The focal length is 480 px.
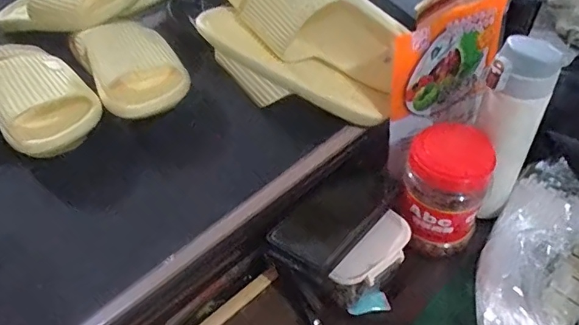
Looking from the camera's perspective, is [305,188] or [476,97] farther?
[476,97]

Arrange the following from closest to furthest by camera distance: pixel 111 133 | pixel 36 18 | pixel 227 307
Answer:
1. pixel 227 307
2. pixel 111 133
3. pixel 36 18

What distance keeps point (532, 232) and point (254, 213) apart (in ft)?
1.024

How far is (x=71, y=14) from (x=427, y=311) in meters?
0.640

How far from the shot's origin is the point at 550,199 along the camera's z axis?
0.553 m

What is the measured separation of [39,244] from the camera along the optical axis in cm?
51.5

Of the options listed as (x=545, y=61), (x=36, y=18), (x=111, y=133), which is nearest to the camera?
(x=545, y=61)

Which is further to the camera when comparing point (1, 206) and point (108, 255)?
point (108, 255)

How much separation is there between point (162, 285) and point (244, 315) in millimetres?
118

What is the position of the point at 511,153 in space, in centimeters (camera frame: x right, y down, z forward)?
(25.1, -1.1, 54.0)

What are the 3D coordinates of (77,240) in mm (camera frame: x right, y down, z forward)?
(-242, 89, 544)

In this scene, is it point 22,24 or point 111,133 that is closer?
point 111,133

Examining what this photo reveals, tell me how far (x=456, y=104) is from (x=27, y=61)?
1.652 feet

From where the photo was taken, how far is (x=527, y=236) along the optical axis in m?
0.532

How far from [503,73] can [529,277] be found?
0.705 feet

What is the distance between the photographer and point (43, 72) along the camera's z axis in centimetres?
53.9

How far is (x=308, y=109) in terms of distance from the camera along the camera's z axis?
653 millimetres

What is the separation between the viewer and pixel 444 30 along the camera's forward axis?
0.523 meters

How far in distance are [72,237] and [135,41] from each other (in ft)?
0.769

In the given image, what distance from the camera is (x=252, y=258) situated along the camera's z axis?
0.514 m

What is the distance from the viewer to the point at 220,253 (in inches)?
18.85

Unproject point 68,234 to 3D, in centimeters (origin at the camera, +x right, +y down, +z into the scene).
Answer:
(-25.1, 8.1, 53.9)

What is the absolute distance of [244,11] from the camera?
58.0 cm
